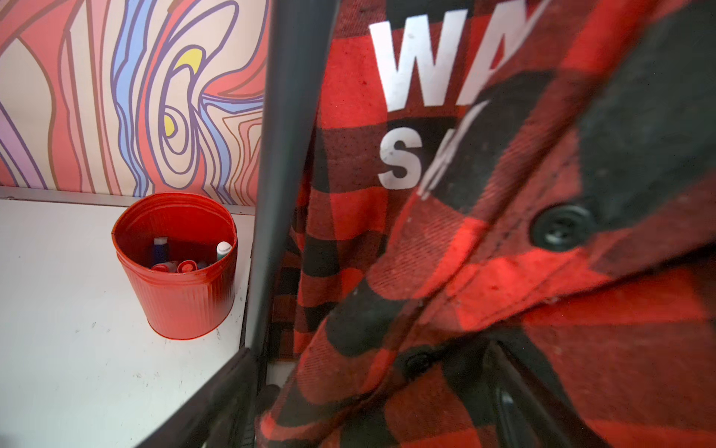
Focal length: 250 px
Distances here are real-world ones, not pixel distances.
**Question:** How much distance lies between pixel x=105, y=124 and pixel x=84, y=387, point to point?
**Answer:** The estimated distance from pixel x=84, y=387 to pixel x=105, y=124 is 320 mm.

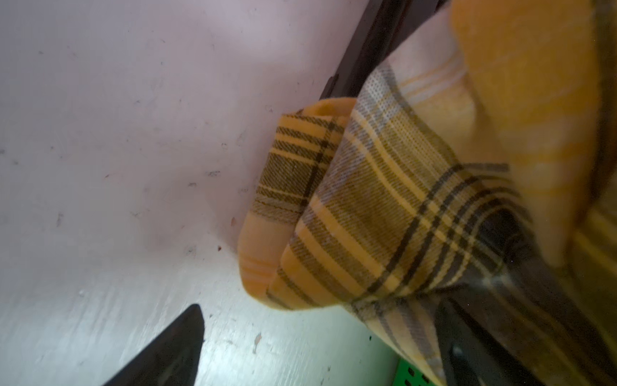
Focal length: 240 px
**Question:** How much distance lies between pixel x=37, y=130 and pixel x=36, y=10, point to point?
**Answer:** The estimated distance from pixel x=36, y=10 to pixel x=37, y=130 is 46 mm.

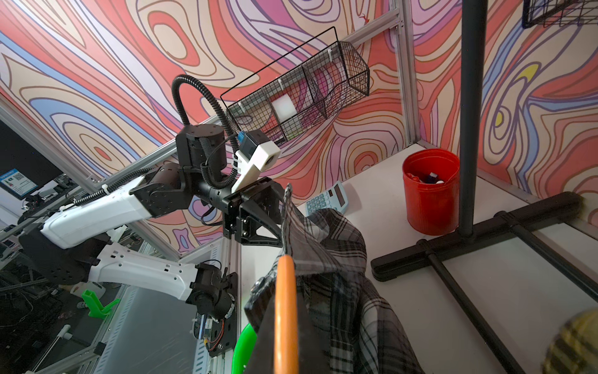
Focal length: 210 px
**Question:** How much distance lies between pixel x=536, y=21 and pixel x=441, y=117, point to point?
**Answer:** The estimated distance from pixel x=441, y=117 to pixel x=536, y=21 is 474 mm.

